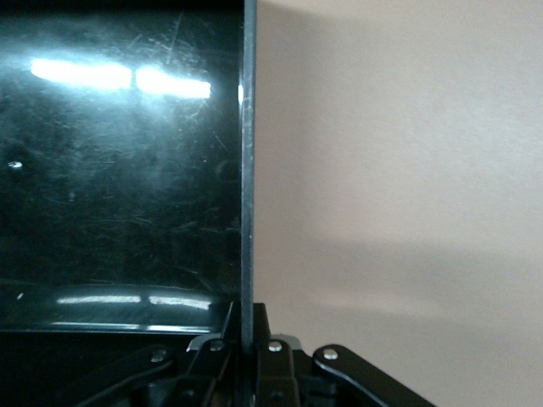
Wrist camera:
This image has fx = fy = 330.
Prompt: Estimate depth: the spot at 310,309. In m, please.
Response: 0.219 m.

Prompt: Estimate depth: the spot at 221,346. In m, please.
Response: 0.119 m.

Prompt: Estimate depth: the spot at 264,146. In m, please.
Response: 0.208 m.

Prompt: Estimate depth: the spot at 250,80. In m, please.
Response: 0.113 m.

